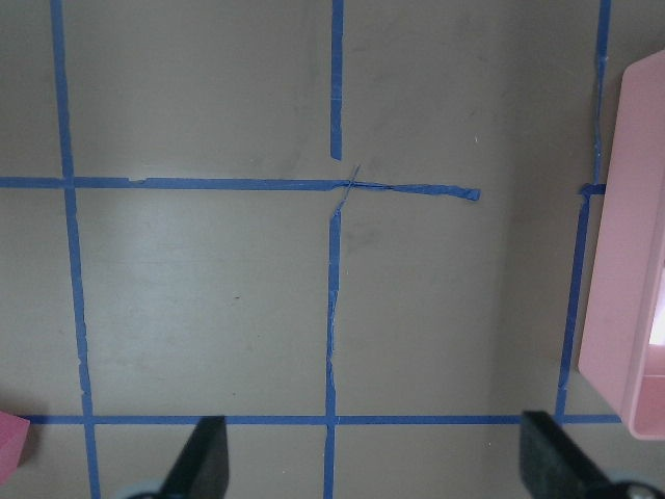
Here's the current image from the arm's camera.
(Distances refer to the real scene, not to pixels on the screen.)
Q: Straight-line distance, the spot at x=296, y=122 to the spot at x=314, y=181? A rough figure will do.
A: 5 cm
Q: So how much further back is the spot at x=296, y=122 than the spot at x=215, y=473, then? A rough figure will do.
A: 30 cm
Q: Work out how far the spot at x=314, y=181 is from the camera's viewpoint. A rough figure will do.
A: 44 cm
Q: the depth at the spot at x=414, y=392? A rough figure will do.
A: 49 cm
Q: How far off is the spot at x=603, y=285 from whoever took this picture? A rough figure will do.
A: 45 cm
